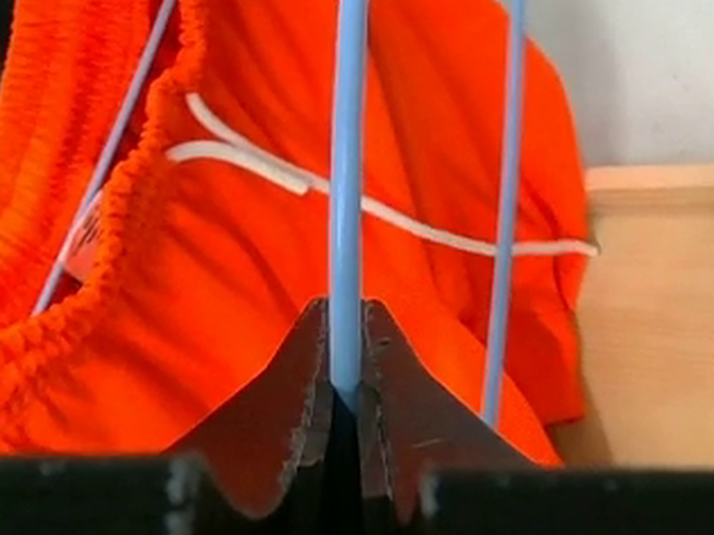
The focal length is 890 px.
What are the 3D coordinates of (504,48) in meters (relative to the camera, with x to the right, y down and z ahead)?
(0.079, -0.119, 0.481)

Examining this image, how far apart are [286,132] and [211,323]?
87 millimetres

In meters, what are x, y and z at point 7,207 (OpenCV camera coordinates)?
(-0.121, -0.021, 0.308)

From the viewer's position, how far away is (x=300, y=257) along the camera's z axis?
15.54 inches

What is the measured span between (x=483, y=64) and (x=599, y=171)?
137 millimetres

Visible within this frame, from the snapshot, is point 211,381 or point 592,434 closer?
point 211,381

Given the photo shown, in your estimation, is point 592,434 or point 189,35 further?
point 592,434

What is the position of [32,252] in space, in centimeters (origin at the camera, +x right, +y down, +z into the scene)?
(-11.3, -0.6, 30.8)

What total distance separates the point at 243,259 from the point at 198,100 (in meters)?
0.07

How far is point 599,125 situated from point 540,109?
0.13 metres

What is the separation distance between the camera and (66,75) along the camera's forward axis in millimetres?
315

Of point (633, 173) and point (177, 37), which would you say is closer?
point (177, 37)

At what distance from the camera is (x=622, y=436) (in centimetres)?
54.3

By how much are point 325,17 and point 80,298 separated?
0.525 ft

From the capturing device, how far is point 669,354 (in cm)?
54.5

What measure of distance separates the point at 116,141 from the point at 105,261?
48 millimetres

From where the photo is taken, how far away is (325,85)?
0.39 meters

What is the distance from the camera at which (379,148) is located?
0.41 metres

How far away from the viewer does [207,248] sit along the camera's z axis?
356 millimetres

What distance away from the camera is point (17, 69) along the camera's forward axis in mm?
308

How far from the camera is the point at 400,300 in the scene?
43.8 cm
